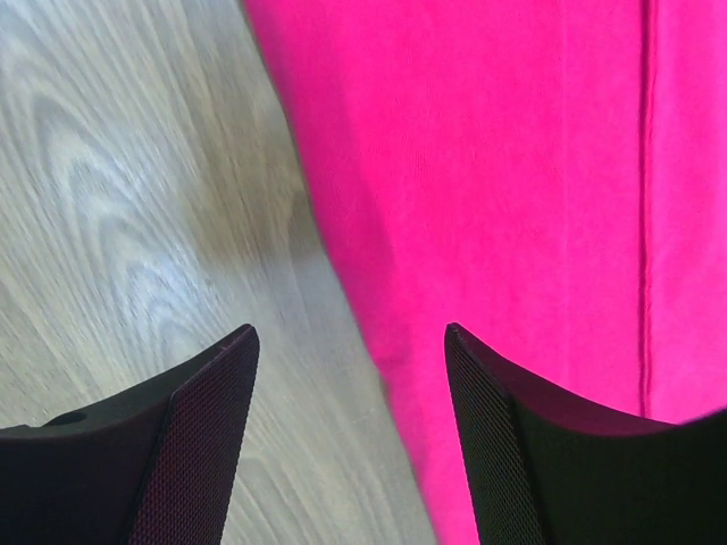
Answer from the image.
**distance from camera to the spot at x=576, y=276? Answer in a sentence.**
Seen from the camera, the spot at x=576, y=276 lies at a depth of 22.2 centimetres.

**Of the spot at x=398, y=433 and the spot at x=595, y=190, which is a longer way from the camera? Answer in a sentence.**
Between the spot at x=595, y=190 and the spot at x=398, y=433, the one that lies farther from the camera is the spot at x=398, y=433.

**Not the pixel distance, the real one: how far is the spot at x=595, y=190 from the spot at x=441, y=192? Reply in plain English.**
Straight-line distance, the spot at x=595, y=190 to the spot at x=441, y=192: 7.6 centimetres.

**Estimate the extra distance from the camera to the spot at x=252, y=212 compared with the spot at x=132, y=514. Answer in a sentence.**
Compared with the spot at x=132, y=514, the spot at x=252, y=212 is farther from the lens by 10.1 centimetres.

